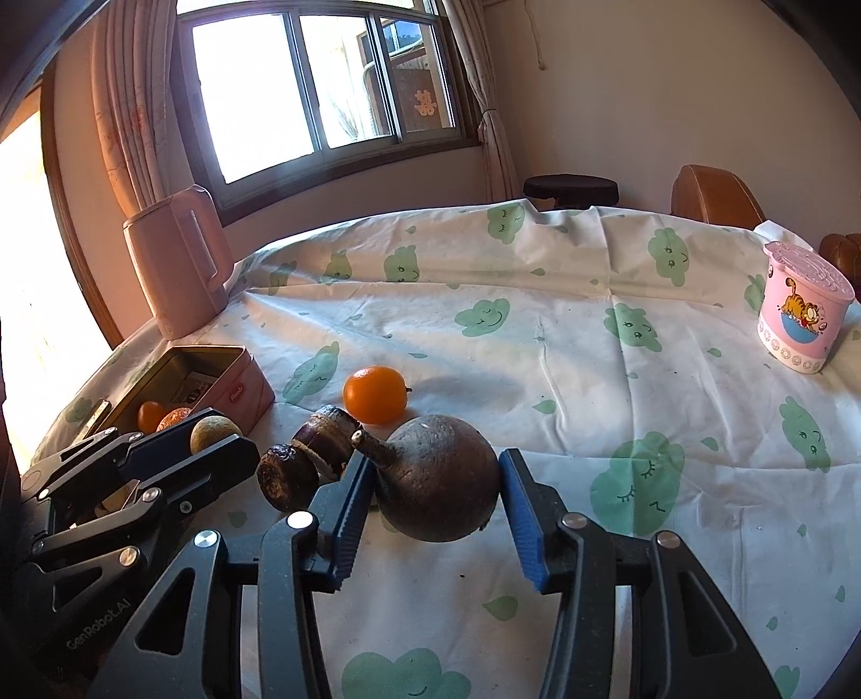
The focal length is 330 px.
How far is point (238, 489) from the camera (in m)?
0.172
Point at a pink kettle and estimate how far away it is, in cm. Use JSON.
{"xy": [177, 241], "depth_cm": 34.6}
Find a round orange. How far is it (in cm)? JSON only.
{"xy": [375, 391], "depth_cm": 18.8}
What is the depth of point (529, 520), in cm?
8.0
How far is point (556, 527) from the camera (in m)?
0.074
